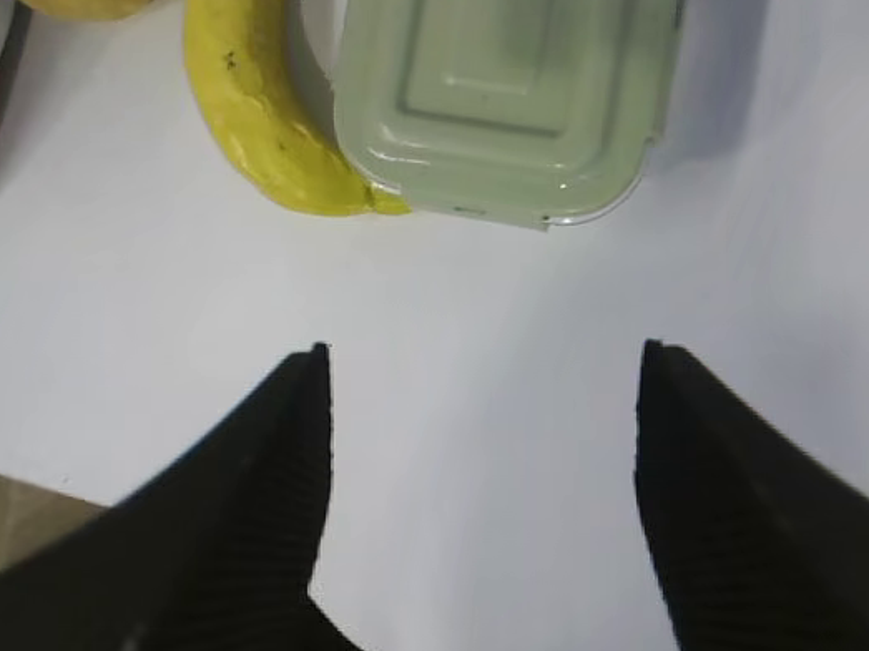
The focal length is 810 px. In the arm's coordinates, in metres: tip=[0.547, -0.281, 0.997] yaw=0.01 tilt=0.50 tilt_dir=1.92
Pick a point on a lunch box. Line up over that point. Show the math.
Lunch box: at (517, 29)
Going straight down, the gripper lands at: (560, 317)
Error right in the picture ≈ -0.008 m
Error up in the picture ≈ 0.091 m
Picture right, in the arm's axes = (cos(yaw), sin(yaw)) = (cos(0.01), sin(0.01)) = (1.000, 0.010)
Picture up, in the arm's axes = (-sin(yaw), cos(yaw)) = (-0.010, 1.000)
Move = error right · picture right + error up · picture up = -0.008 · (1.000, 0.010) + 0.091 · (-0.010, 1.000) = (-0.009, 0.091) m
Goal = tip + move = (0.547, -0.281) + (-0.009, 0.091) = (0.538, -0.190) m
Distance to move = √((-0.009)² + 0.091²) = 0.091 m
Lined up before moving (within 0.02 m)? 0.091 ≥ 0.02, so no
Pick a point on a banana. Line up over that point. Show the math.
Banana: at (260, 80)
Going straight down, the gripper lands at: (560, 317)
Error right in the picture ≈ -0.104 m
Error up in the picture ≈ 0.087 m
Picture right, in the arm's axes = (cos(yaw), sin(yaw)) = (cos(0.01), sin(0.01)) = (1.000, 0.010)
Picture up, in the arm's axes = (-sin(yaw), cos(yaw)) = (-0.010, 1.000)
Move = error right · picture right + error up · picture up = -0.104 · (1.000, 0.010) + 0.087 · (-0.010, 1.000) = (-0.105, 0.086) m
Goal = tip + move = (0.547, -0.281) + (-0.105, 0.086) = (0.442, -0.195) m
Distance to move = √((-0.105)² + 0.086²) = 0.136 m
Lined up before moving (within 0.02 m)? 0.136 ≥ 0.02, so no
